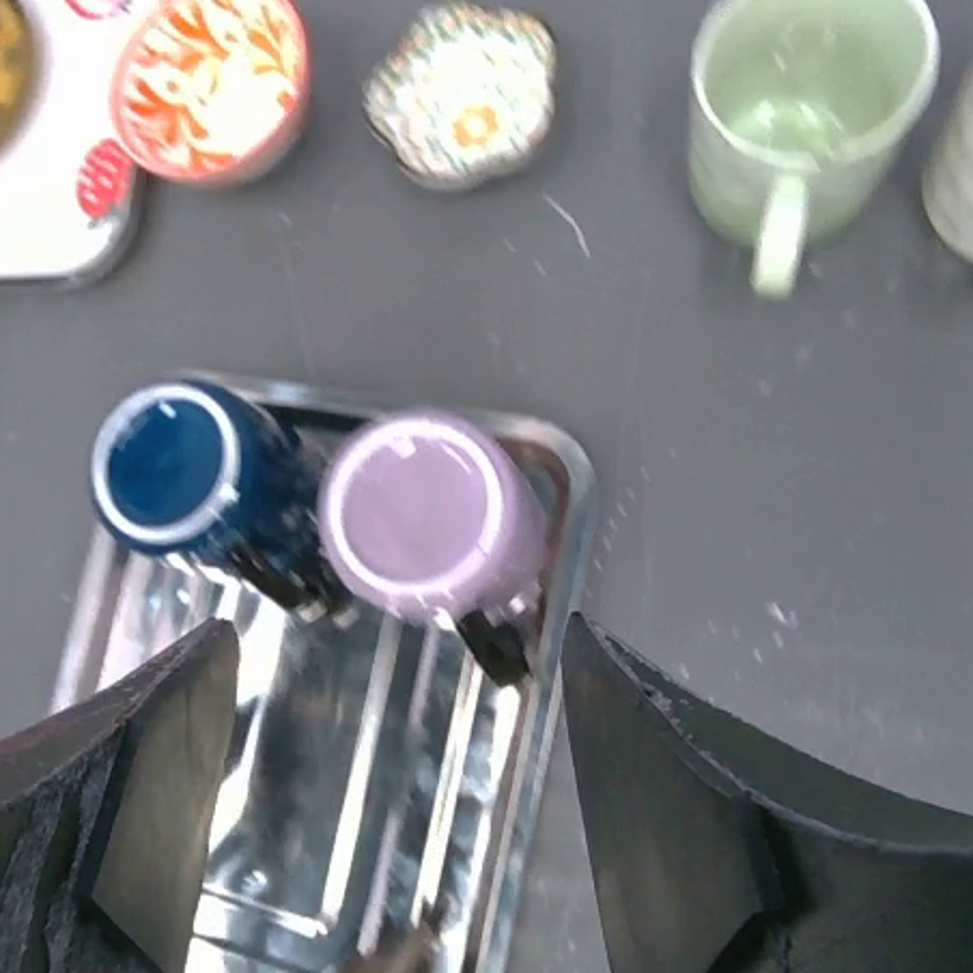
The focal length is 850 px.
the pale green mug at (812, 87) less than 0.6m from the end effector fingertips
Reply YES or NO.
Answer: YES
Identify whether the handle at (788, 205) is left or right of the gripper in the image.
Answer: right
Which way is the metal tray at (382, 791), left or right of the gripper jaws?
Answer: left
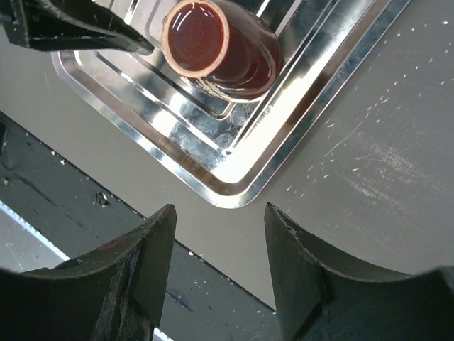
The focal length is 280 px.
the steel tray at (224, 147) less than 0.2m from the end effector fingertips
Reply YES or NO.
Answer: YES
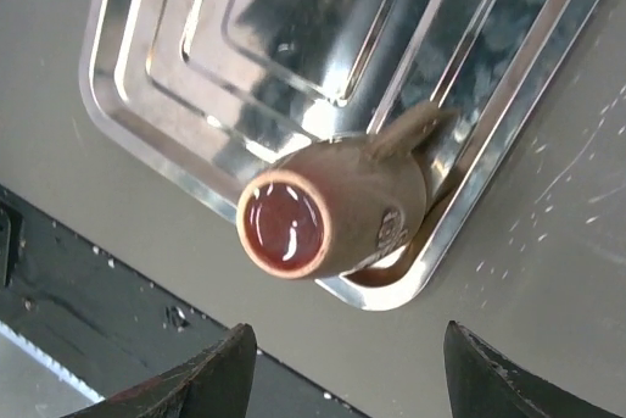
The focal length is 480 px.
the steel tray at (213, 73) less than 0.08m from the end effector fingertips
Reply YES or NO.
Answer: NO
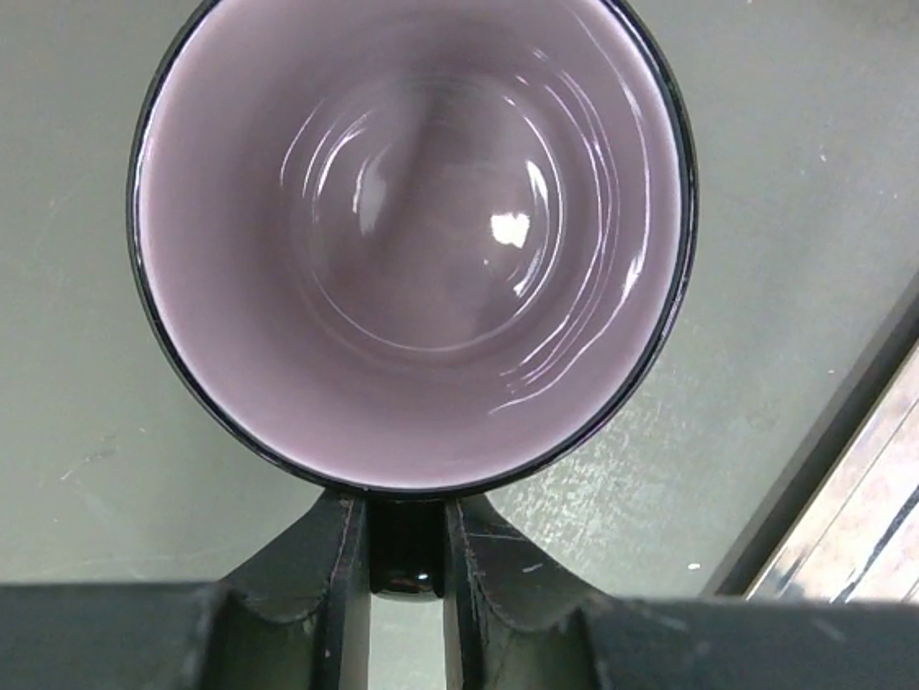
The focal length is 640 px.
the mug at (412, 213) less than 0.1m from the end effector fingertips
Reply YES or NO.
Answer: YES
